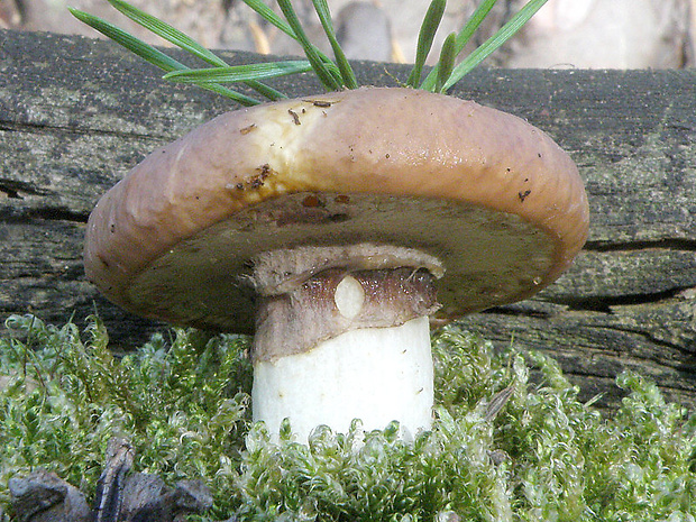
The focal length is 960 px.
[request] Estimate how far the mushroom stem near <344, 339> lies from the brown mushroom cap near <337, 203> in the physical scene. Report lengths in centimetres. A rough figure will do.
[reply] 3 centimeters
[request] Give me the depth of the brown mushroom cap near <337, 203>. Report lengths in centimetres. A rough figure will do.
[reply] 15 centimeters
[request] How far is it from the white stem near <350, 382> over to the spot at pixel <477, 115> in centimetres? A rough figure will do.
[reply] 5 centimeters
[request] Between the white stem near <350, 382> and the spot at pixel <598, 232>, what's closest to the camera?
[reply] the white stem near <350, 382>
[request] What's the depth of the mushroom stem near <344, 339> in this frame in centimetres? A rough figure will do.
[reply] 17 centimeters
